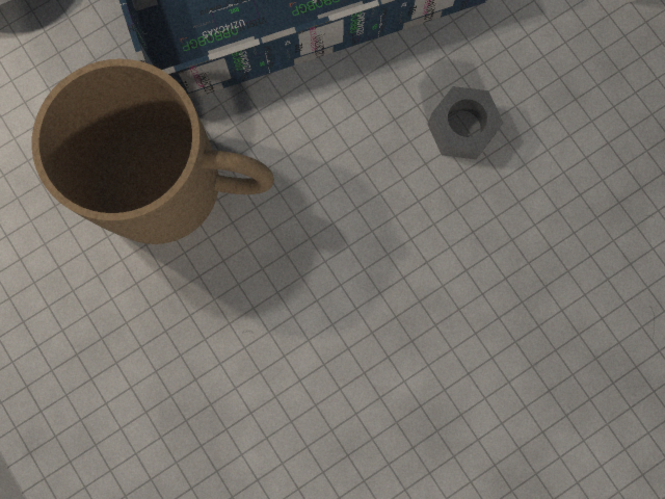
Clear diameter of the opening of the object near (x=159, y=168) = 0.08 m
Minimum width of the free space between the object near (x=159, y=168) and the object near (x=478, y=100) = 0.11 m
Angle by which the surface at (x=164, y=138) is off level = 0°
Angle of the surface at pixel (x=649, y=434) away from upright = 90°
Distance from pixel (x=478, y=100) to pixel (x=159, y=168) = 0.20 m
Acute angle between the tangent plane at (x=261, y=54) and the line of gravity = 0°
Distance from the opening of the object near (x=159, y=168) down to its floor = 0.09 m
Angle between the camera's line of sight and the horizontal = 81°
